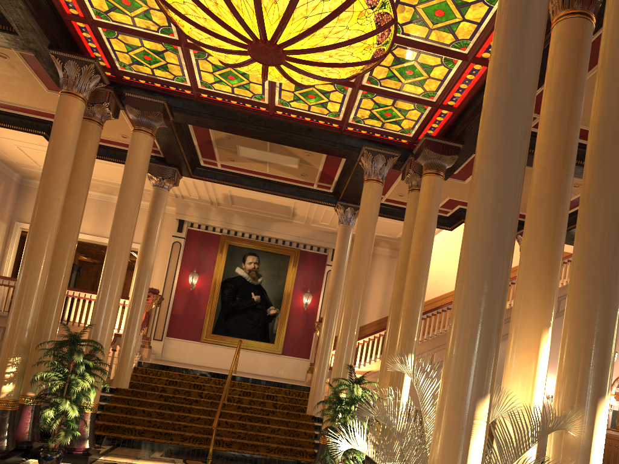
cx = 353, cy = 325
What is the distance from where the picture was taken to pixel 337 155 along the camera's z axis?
966cm

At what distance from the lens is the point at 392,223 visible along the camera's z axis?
14.7m

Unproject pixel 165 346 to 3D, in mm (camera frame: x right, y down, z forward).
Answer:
(-5673, 642, 16145)

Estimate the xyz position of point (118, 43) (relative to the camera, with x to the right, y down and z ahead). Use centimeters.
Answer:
(-343, -409, 763)

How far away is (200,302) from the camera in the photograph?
16421mm

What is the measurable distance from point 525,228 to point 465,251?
1.34m

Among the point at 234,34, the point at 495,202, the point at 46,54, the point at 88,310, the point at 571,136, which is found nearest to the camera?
the point at 495,202

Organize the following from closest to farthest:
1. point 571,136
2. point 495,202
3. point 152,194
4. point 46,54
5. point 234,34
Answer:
point 495,202 → point 571,136 → point 234,34 → point 46,54 → point 152,194

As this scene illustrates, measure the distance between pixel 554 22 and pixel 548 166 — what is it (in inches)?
54.2

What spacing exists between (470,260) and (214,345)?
45.8ft

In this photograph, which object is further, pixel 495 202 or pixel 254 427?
pixel 254 427

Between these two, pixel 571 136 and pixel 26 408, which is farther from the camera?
pixel 26 408

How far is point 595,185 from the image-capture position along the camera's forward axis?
3.64 meters

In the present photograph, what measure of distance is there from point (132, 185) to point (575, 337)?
7.46 meters

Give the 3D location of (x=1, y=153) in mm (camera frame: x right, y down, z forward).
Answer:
(-9344, -4566, 13958)

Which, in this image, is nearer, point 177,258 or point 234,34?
point 234,34

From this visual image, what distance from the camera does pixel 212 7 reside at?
19.0 feet

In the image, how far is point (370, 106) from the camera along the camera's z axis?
27.2ft

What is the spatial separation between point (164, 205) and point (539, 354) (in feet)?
32.3

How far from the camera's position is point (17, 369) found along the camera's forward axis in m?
7.32

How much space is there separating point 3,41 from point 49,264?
10.5ft

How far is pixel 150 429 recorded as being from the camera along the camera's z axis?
33.3ft

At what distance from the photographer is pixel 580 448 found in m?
3.41
